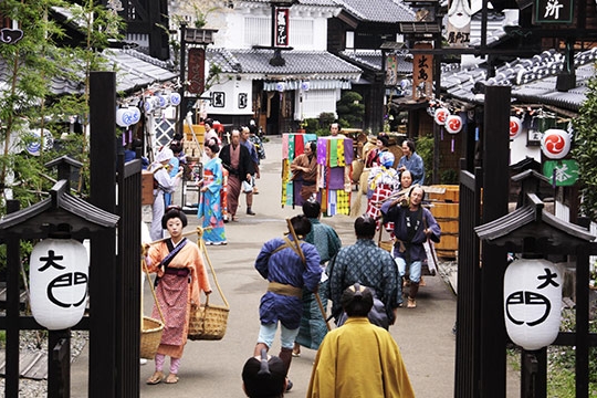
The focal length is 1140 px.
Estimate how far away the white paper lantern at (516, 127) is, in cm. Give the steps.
Edge pixels: (513, 116), (513, 138)
Physical size: about 34.5 cm
Size in the image = 138 - 116 = 22 px
Depth = focal length * physical size / size in the image = 1140 * 34.5 / 22 = 1787.7 cm
